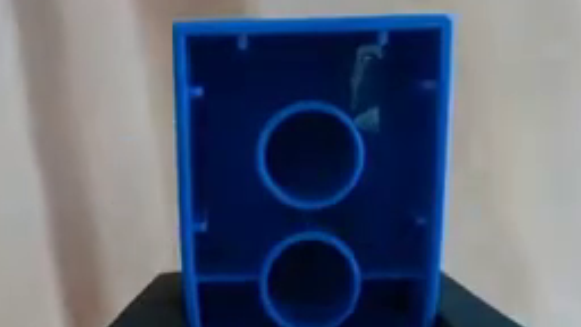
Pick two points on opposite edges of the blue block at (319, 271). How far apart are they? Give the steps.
Actual span ≈ 3.0 cm
Endpoints: (185, 274), (437, 270)
Apparent span = √((437 − 185)² + (274 − 270)²) = 252 px
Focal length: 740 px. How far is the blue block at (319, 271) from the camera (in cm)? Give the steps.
Distance = focal length × actual span ÷ apparent span = 740 × 3.0 ÷ 252 = 8.8 cm
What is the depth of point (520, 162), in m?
0.282
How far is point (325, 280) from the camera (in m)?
0.091
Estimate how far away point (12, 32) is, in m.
0.262
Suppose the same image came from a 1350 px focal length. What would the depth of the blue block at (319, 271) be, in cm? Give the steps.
Distance = focal length × actual span ÷ apparent span = 1350 × 3.0 ÷ 252 = 16.1 cm
